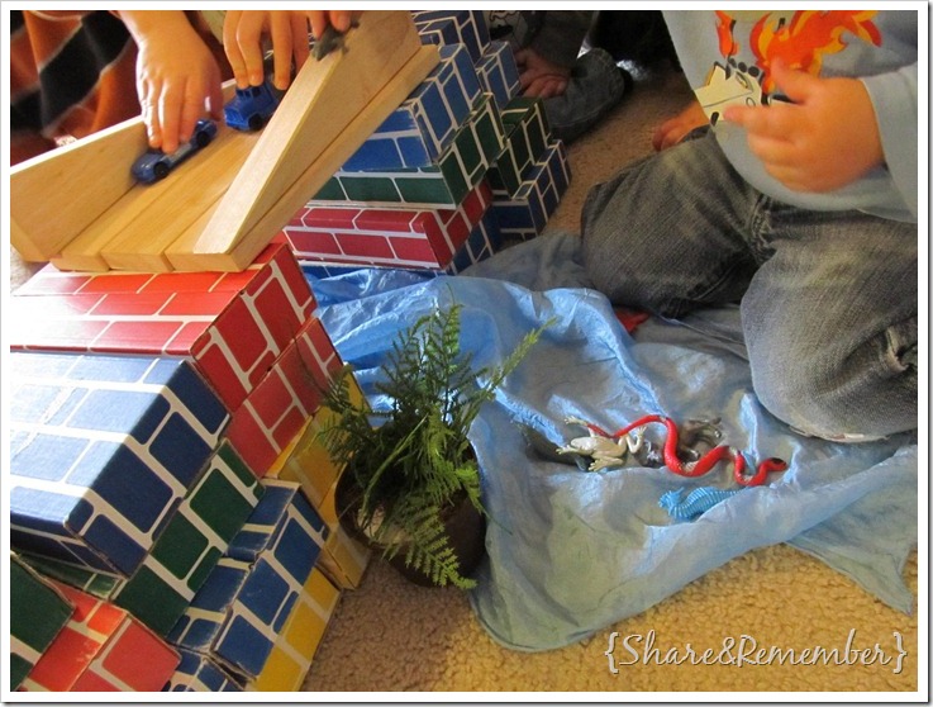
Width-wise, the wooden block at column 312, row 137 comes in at 0.067 m.
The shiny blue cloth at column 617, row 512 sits 0.756 m from the camera.
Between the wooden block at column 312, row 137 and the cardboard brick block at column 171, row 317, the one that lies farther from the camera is the wooden block.
